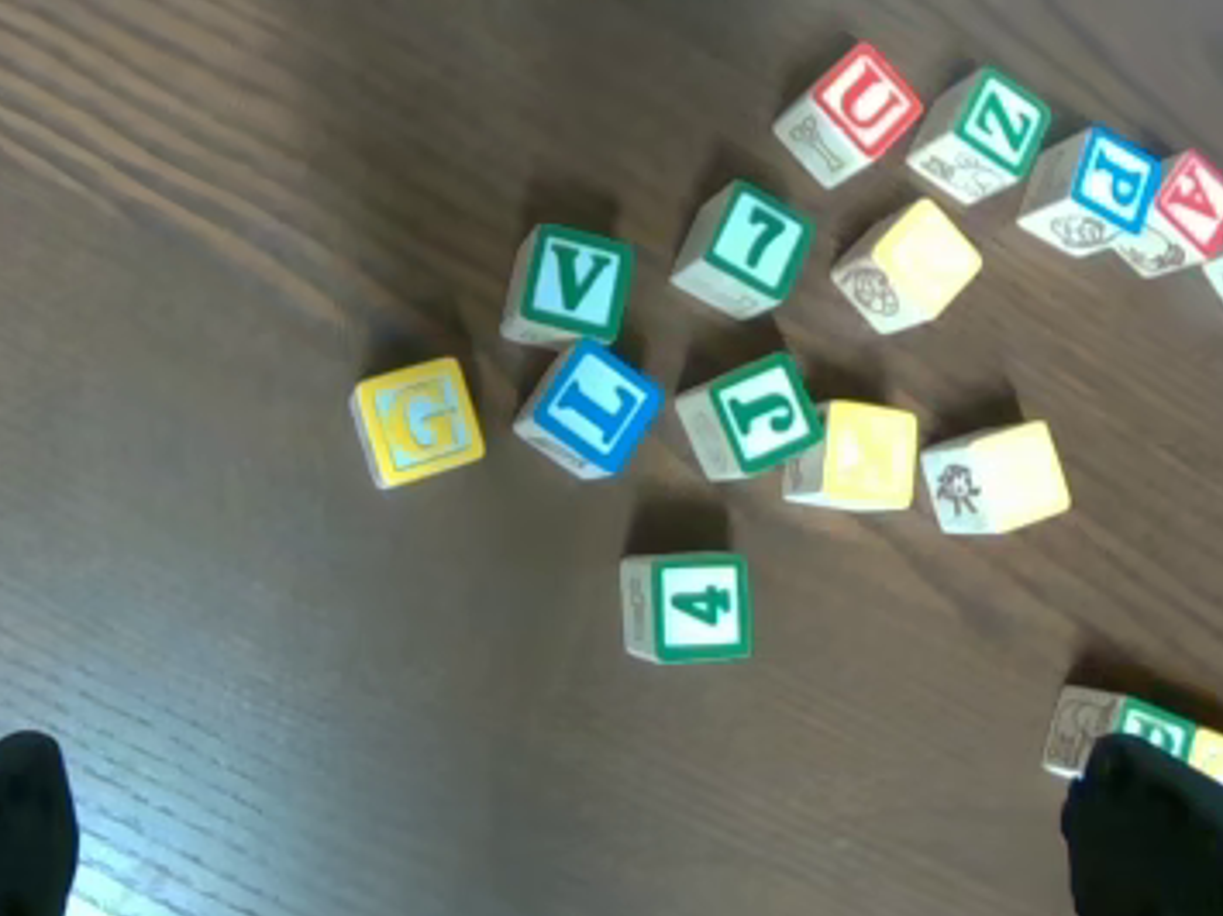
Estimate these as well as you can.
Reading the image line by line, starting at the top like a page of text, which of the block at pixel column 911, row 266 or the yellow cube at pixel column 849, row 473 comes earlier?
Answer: the block
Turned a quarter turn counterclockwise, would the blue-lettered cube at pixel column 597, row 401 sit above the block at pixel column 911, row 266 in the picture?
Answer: no
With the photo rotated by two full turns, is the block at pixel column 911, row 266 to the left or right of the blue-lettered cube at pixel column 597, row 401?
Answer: right
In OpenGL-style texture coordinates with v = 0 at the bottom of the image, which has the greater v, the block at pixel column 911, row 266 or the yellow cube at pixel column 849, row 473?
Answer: the block
